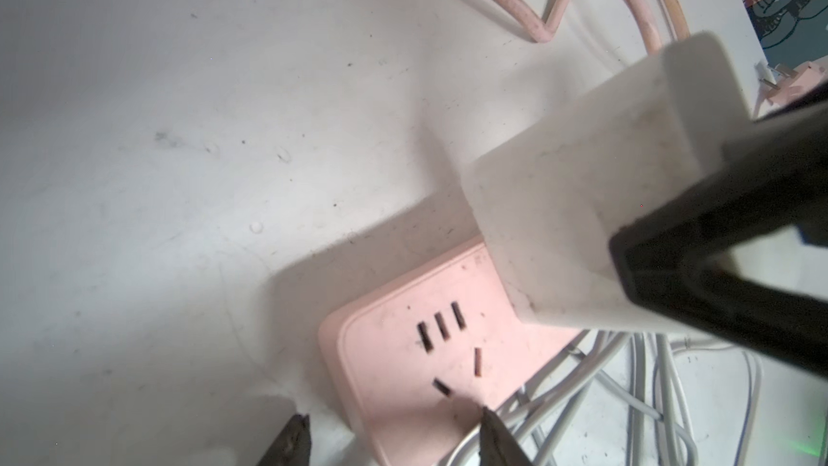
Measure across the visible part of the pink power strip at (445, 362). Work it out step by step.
Real size ≈ 4.4 cm
Edge pixels: (379, 289), (485, 405)
Size in pixels = √((485 - 379)² + (405 - 289)²) = 157 px
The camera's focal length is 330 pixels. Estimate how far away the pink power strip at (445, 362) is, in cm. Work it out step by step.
Distance = focal length × real size / size in pixels = 330 × 4.4 / 157 = 9.2 cm
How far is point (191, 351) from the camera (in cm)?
8.7
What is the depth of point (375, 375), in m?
0.081
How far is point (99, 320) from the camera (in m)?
0.079
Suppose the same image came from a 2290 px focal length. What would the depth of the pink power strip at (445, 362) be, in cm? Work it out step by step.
Distance = focal length × real size / size in pixels = 2290 × 4.4 / 157 = 64.2 cm
